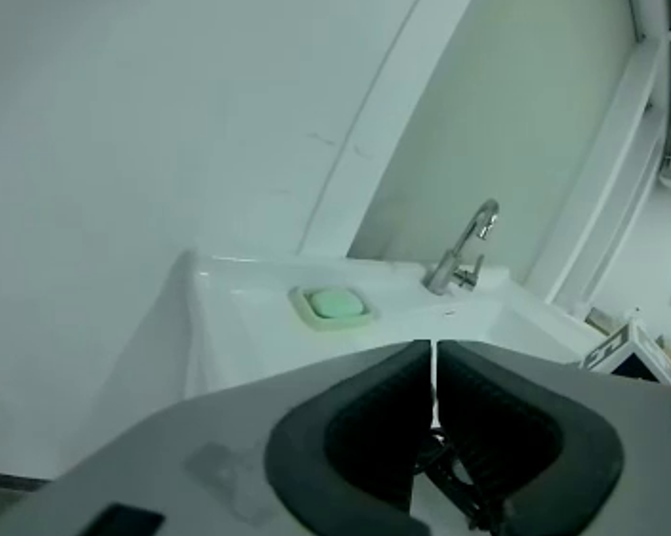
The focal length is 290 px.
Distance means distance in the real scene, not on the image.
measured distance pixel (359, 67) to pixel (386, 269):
38.7 cm
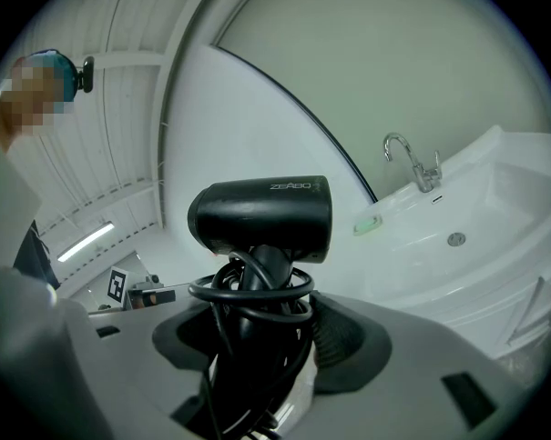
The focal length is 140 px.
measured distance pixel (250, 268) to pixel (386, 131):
80.4 cm
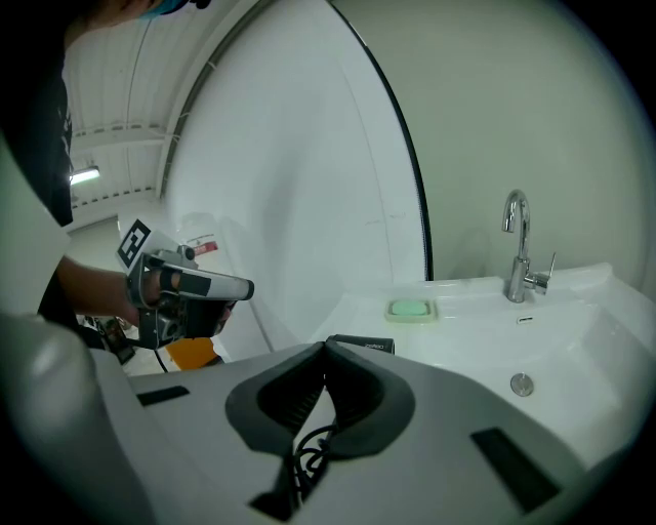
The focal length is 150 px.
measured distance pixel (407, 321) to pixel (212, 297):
38.8 cm
